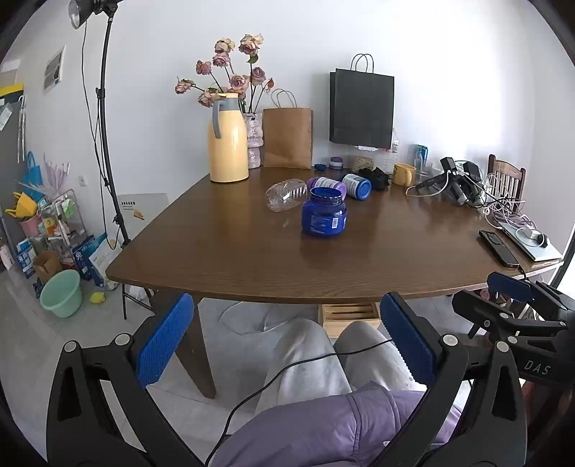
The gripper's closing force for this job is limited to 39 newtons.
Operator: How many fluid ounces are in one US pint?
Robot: There are 16 US fluid ounces in one US pint.
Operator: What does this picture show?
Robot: A gripper with blue pads faces a brown table holding a tall jug, flowers, paper bags and various small items in a white room.
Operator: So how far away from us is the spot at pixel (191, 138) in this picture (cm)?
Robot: The range from the camera to the spot at pixel (191, 138) is 94.4 centimetres.
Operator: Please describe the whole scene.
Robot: A dark brown table stands in a white-walled room, with a jug, pink flowers, a brown bag, a black bag and several cylindrical items on it. Cables and electronics sit at the right side, and assorted colourful items are gathered on the left. In the foreground are a gripper's blue pads and a person's legs in light trousers, along with some purple-grey fabric.
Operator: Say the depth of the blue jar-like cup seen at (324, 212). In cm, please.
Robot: The scene depth at the blue jar-like cup seen at (324, 212) is 39.5 centimetres.
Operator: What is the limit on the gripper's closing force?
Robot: 39 newtons
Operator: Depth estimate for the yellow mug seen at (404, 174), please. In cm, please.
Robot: The camera's distance to the yellow mug seen at (404, 174) comes out to 73.8 centimetres.
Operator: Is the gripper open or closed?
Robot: It is open
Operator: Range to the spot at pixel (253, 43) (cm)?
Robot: In camera coordinates, the spot at pixel (253, 43) has a depth of 50.5 centimetres.
